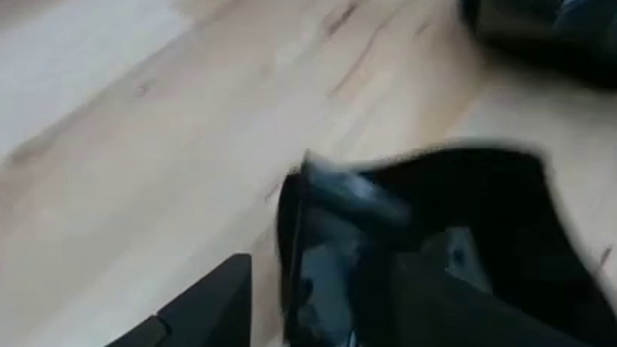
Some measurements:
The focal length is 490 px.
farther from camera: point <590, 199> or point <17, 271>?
Point <590, 199>
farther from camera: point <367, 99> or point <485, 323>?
Point <367, 99>
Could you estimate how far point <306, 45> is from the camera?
Approximately 24cm
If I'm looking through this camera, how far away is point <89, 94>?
Approximately 21cm
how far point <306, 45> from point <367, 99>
Approximately 4cm
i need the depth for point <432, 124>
Approximately 23cm
